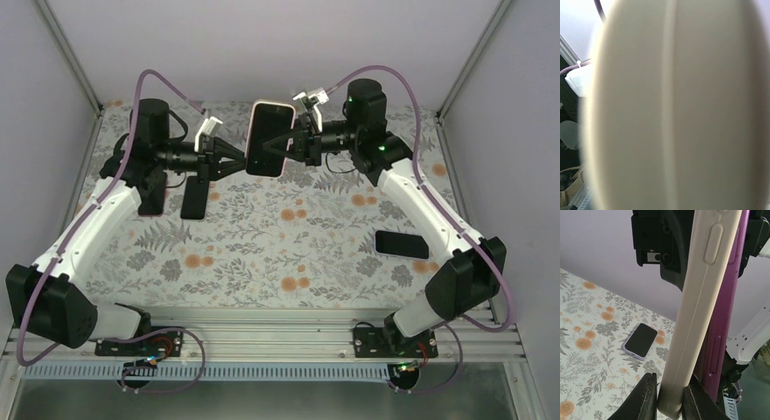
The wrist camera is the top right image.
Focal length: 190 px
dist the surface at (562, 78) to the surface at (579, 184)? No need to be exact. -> Approximately 104 centimetres.
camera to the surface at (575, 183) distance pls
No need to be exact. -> Approximately 126 centimetres.
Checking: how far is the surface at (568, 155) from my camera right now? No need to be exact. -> Approximately 156 centimetres.
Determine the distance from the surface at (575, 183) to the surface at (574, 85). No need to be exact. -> Approximately 107 centimetres.
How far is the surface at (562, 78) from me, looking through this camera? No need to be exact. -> Approximately 41 centimetres.
